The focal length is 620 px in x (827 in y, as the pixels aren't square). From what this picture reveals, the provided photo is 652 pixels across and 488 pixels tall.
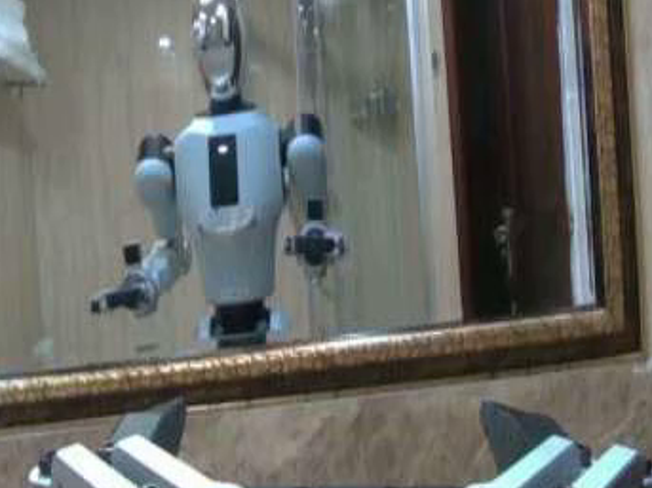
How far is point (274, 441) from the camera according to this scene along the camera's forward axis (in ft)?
2.514

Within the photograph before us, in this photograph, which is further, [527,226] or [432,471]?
[527,226]

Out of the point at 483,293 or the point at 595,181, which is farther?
the point at 483,293

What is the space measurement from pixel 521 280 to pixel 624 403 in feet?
3.540

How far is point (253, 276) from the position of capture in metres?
1.641

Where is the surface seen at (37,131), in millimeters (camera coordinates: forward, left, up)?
(3178, 1520, 441)

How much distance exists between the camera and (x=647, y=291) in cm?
77.9

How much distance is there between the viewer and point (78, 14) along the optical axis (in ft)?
10.515

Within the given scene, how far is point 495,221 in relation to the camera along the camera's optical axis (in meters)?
1.928

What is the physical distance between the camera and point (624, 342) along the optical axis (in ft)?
2.542

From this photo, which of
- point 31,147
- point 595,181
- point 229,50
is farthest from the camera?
point 31,147

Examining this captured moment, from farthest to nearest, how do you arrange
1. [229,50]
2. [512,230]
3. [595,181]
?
1. [512,230]
2. [229,50]
3. [595,181]

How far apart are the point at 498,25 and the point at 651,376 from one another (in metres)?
1.208

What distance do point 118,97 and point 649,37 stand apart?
9.539ft

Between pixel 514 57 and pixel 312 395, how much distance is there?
48.29 inches

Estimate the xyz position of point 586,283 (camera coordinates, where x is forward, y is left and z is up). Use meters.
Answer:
(0.767, -0.315, -0.036)

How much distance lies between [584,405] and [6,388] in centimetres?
70.5

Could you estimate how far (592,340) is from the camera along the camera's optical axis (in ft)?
2.530

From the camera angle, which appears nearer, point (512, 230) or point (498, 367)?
point (498, 367)

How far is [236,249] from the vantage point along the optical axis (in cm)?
160.9

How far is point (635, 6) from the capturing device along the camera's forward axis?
76.7 centimetres

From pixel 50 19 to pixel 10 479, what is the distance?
2.876m

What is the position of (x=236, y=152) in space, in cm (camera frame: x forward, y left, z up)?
(158.7, 23.2, 17.6)
